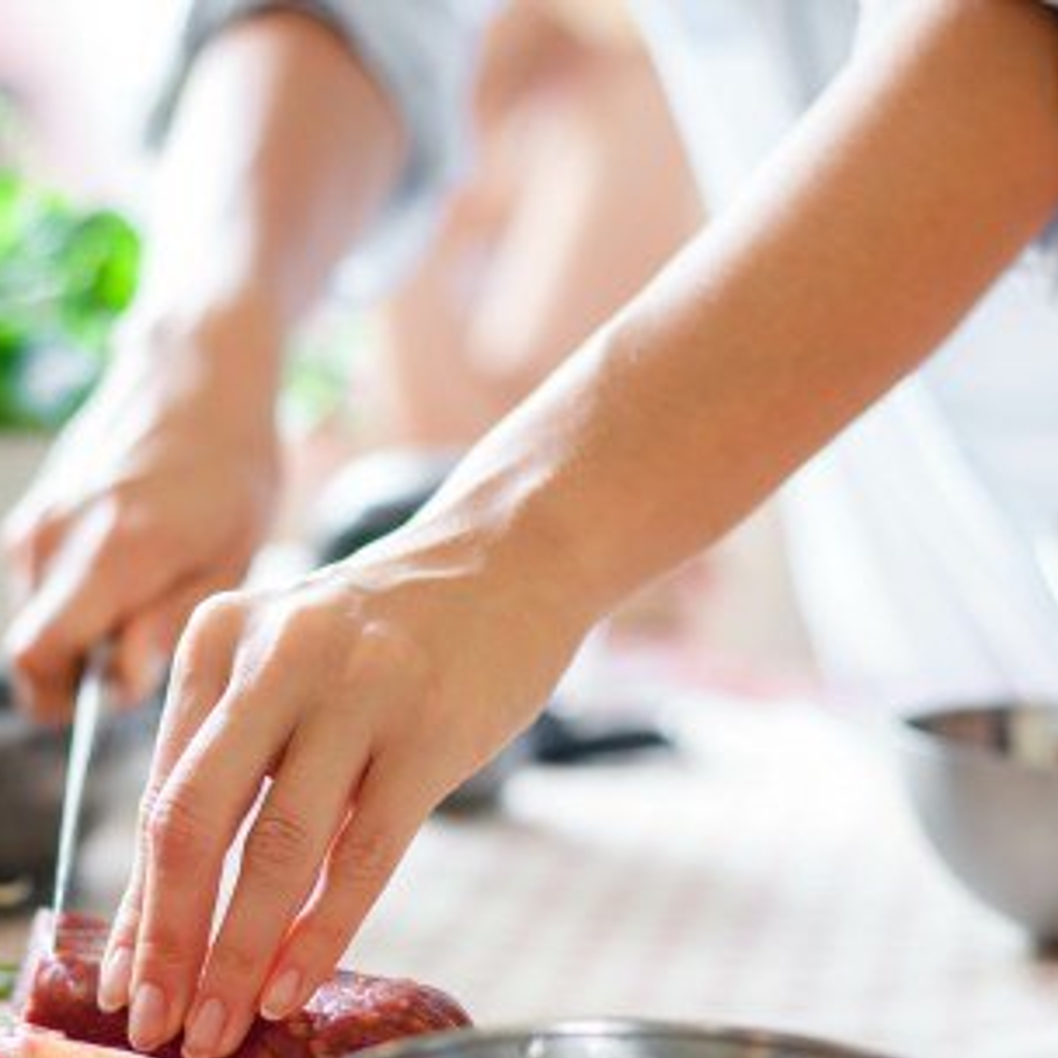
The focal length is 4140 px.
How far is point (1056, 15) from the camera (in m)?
1.123
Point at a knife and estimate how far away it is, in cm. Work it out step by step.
Position in the image: (78, 770)
Edges: (53, 948), (99, 642)
Size in pixels = sqrt((99 - 53)**2 + (948 - 642)**2) = 309 px
Actual size ~ 9.5 cm
Depth = focal length * actual size / size in pixels = 4140 * 9.5 / 309 = 127.3 cm
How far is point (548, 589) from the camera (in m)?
1.080
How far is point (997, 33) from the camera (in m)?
1.119
